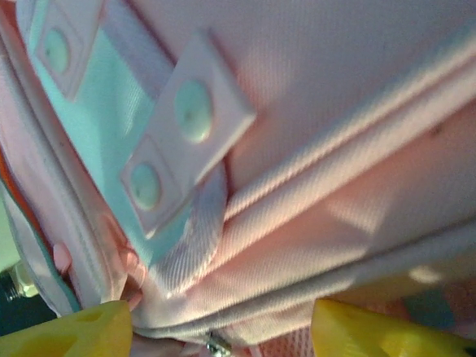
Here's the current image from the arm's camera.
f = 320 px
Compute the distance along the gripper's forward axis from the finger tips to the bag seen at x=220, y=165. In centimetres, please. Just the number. 1.3
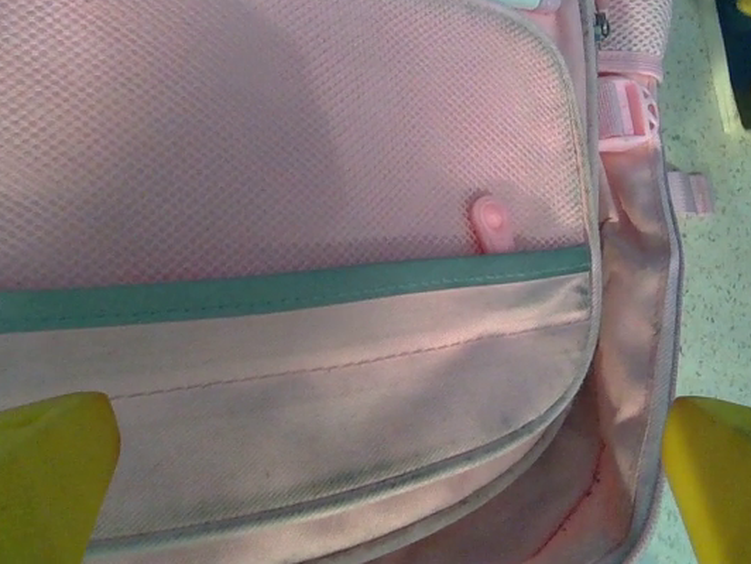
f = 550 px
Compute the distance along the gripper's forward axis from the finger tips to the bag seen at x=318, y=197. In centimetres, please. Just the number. 7.9
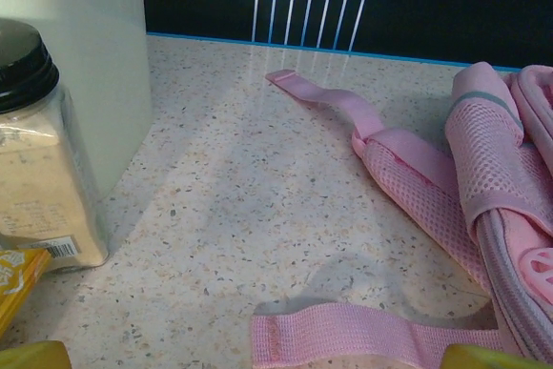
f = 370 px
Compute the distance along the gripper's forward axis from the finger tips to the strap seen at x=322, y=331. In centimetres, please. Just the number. 6.3
